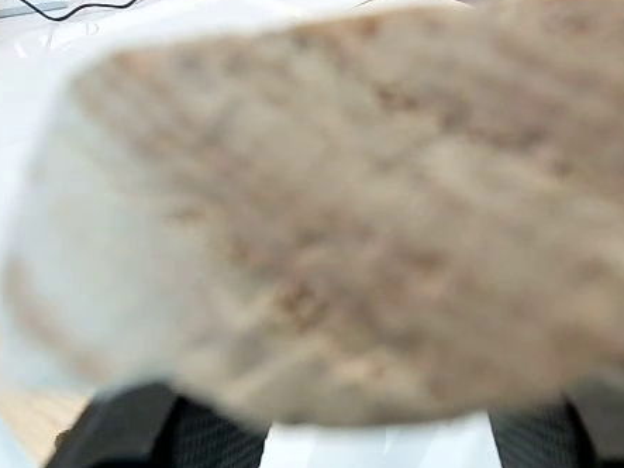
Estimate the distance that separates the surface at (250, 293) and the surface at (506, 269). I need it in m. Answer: 0.034 m
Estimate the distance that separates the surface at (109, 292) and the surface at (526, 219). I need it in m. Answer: 0.058 m
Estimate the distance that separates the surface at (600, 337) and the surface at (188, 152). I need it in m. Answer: 0.060 m
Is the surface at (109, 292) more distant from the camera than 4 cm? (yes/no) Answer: yes
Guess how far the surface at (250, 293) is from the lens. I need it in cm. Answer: 6.0 cm
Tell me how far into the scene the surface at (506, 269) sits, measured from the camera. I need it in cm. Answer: 5.1 cm
